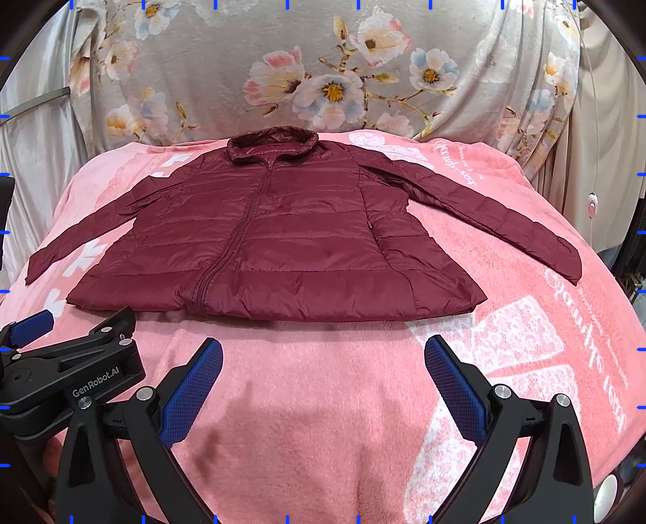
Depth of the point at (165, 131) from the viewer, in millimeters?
Roughly 615 millimetres.
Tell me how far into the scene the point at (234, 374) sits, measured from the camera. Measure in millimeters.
About 189 millimetres from the camera.
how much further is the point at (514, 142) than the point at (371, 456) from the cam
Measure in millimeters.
The point at (514, 142) sits 465 millimetres further back.
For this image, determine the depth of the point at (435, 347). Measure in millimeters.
It's about 101 millimetres away.
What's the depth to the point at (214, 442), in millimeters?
It's 142 millimetres away.
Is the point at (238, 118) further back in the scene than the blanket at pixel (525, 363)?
Yes.
